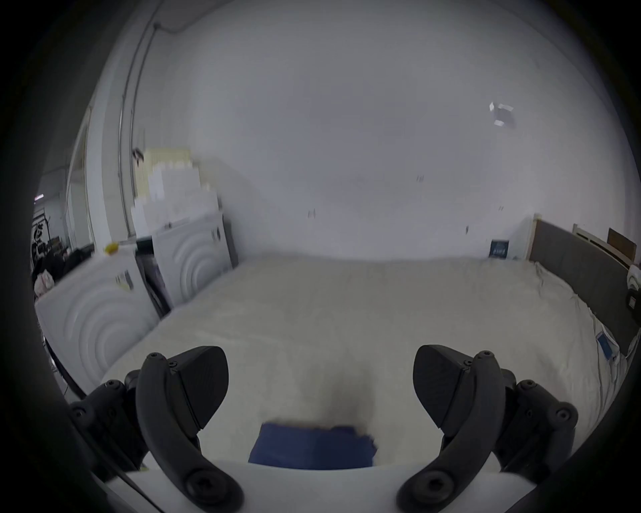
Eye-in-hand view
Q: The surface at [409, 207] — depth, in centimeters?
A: approximately 98.9 cm
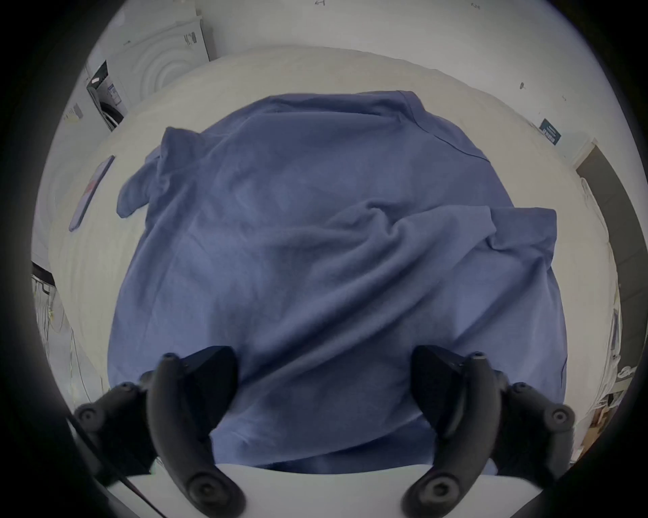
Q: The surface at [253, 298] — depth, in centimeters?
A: approximately 10.6 cm
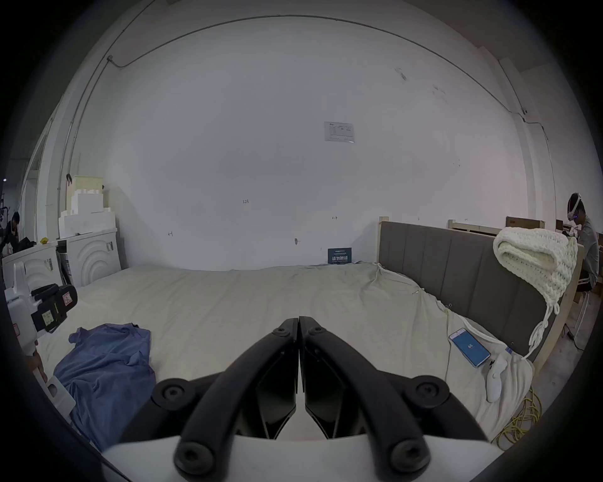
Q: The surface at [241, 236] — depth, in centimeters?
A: approximately 119.1 cm
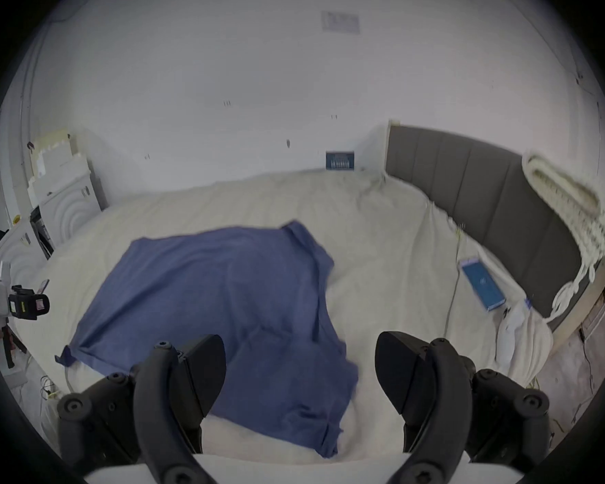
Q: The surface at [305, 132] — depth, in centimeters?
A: approximately 102.0 cm
